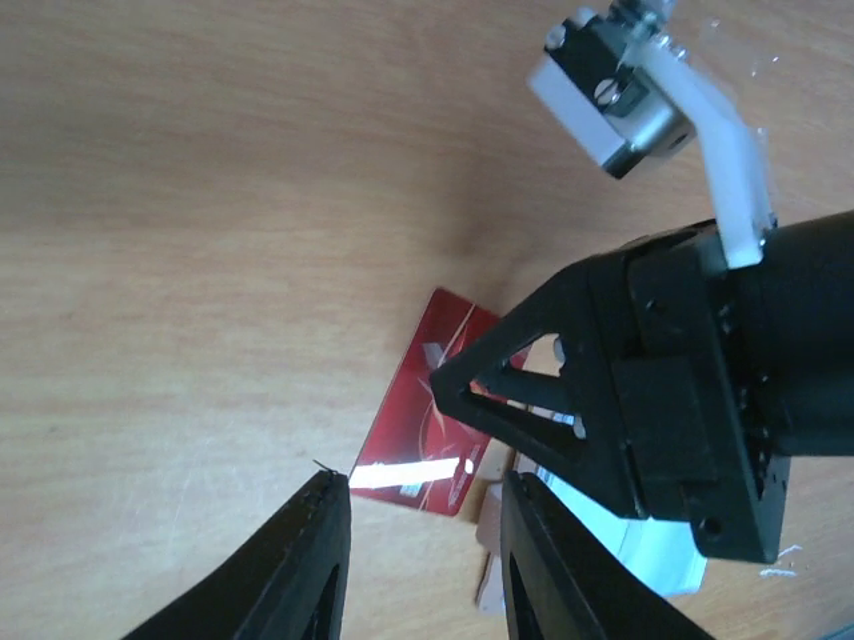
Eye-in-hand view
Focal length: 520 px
How much more must the gripper move forward for its fingers to be level with the red card, in centimetres? Tell me briefly.
Answer: 9 centimetres or so.
